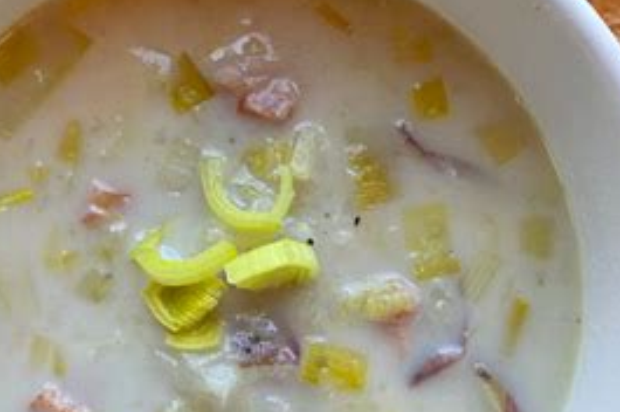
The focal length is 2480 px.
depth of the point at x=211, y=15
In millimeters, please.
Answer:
Roughly 437 millimeters.
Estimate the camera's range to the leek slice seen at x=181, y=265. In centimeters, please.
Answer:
The depth is 42.7 centimeters.
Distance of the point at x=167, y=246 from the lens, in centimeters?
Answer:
Approximately 43.1 centimeters.
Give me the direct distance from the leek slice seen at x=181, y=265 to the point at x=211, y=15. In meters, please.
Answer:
Roughly 0.046 meters in a straight line.
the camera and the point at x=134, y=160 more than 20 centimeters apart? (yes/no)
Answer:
Yes
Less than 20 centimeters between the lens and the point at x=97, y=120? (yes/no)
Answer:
No
